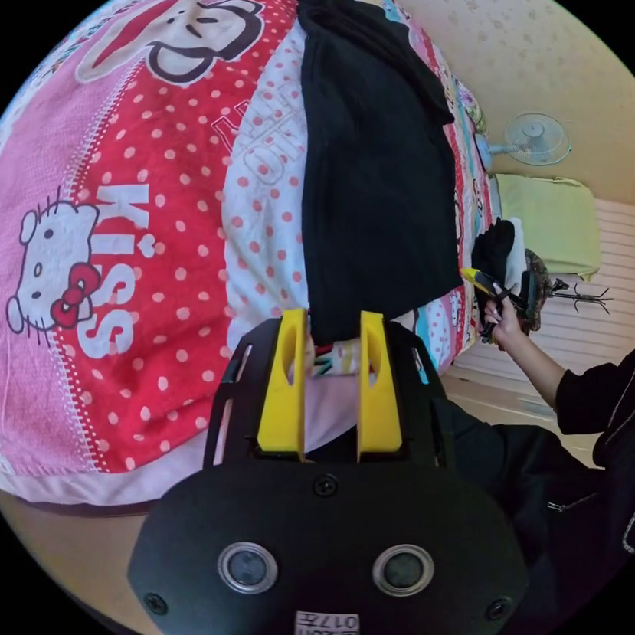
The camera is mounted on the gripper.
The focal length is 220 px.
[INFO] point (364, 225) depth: 22.1 cm.
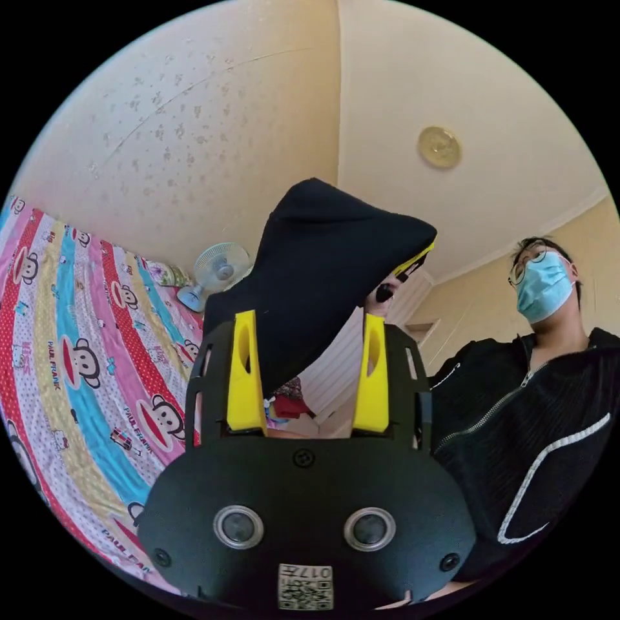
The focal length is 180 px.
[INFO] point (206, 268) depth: 130.1 cm.
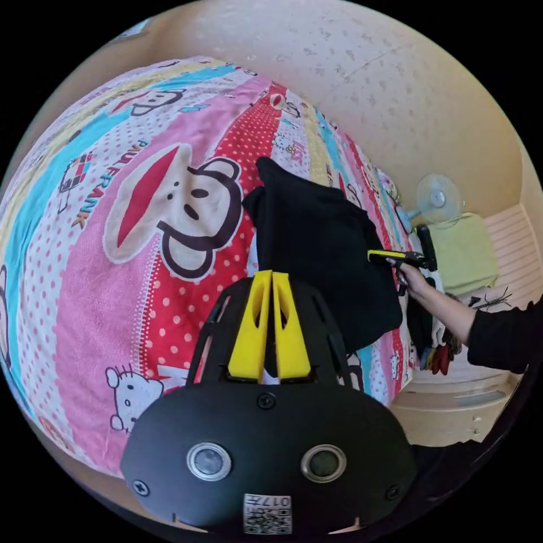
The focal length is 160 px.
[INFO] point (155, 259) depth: 14.1 cm.
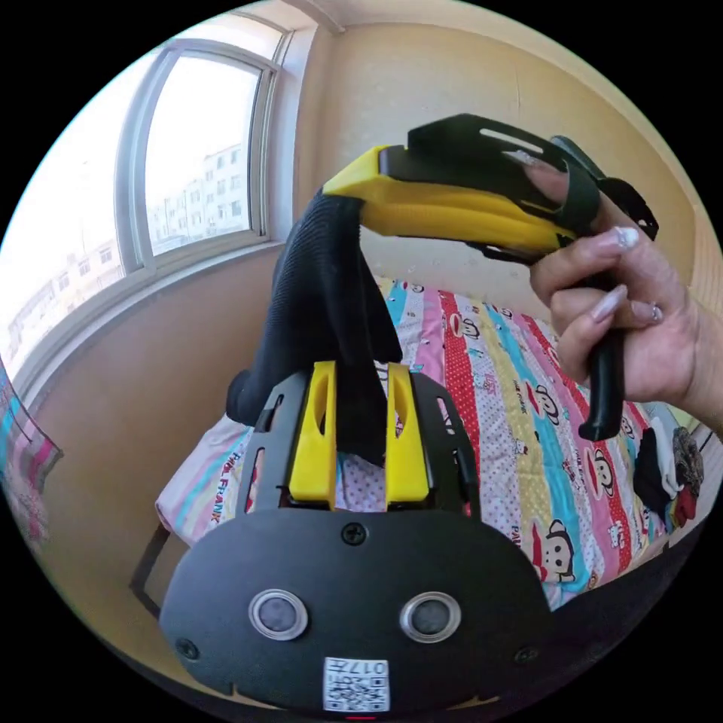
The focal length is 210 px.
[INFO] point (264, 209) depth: 109.4 cm.
